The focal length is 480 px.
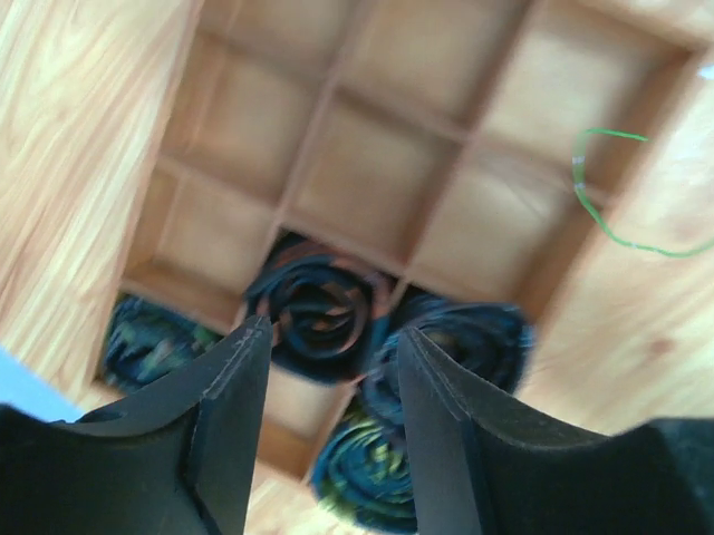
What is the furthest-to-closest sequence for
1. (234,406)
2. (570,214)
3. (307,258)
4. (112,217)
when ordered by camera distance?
(112,217), (570,214), (307,258), (234,406)

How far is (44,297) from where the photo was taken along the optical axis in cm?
37.1

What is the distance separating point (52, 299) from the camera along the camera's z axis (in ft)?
1.216

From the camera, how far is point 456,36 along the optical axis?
0.292 m

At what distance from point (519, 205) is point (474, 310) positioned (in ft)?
0.282

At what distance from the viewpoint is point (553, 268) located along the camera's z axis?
0.996ft

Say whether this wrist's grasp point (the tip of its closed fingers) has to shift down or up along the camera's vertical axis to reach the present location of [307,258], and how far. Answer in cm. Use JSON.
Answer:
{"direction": "up", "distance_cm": 2.5}

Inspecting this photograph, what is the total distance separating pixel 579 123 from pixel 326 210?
0.166 m

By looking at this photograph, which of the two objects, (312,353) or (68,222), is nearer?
(312,353)

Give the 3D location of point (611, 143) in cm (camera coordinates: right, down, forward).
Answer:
(15.4, -7.5, 29.7)

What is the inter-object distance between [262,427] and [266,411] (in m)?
0.012

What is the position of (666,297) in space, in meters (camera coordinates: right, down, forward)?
(0.202, 0.019, 0.322)

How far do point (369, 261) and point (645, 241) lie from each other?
7.06 inches

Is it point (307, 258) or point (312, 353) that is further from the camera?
point (312, 353)

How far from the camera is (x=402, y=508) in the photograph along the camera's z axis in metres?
0.333

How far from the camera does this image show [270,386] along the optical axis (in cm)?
36.4

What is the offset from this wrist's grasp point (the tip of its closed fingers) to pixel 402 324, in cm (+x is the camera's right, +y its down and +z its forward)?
(3.2, 1.2, 12.3)

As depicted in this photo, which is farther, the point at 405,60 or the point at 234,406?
the point at 405,60

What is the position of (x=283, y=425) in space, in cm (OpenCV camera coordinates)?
(-5.7, 12.3, 37.2)

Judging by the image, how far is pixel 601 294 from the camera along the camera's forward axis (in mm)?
326

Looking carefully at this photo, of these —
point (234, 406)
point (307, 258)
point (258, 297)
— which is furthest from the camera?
point (258, 297)

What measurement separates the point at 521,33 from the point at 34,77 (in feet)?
1.067

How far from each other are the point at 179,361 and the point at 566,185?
0.266m

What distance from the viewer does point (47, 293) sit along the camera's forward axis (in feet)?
1.213

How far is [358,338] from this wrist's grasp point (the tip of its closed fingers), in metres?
0.137

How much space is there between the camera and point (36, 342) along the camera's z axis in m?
0.383

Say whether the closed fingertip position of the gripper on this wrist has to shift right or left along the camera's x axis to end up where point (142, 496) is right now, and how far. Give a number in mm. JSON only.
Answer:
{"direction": "left", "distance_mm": 18}
